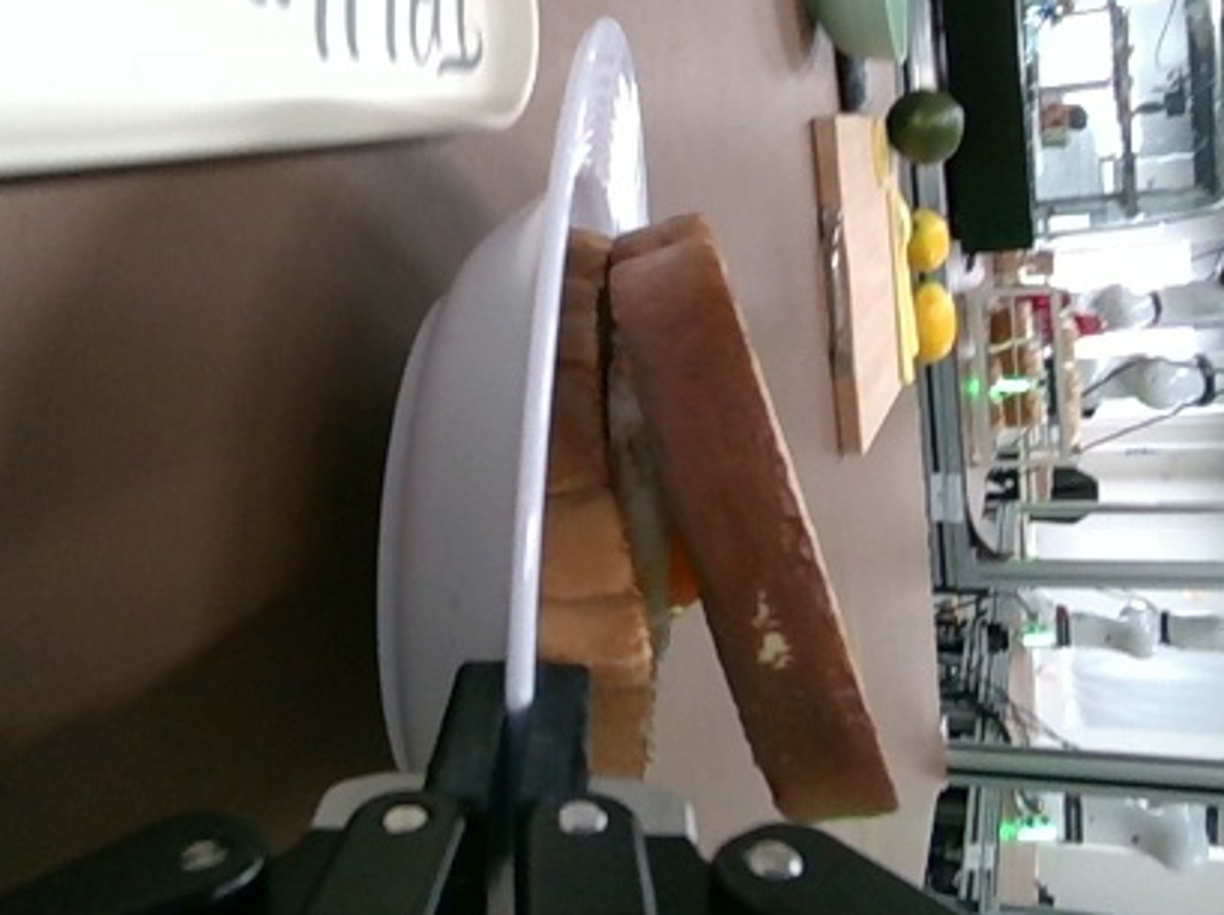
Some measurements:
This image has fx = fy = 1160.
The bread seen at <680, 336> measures 1.7 centimeters across.
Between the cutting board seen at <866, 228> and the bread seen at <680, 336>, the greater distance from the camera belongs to the cutting board.
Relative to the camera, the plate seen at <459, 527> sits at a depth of 16.7 centimeters.
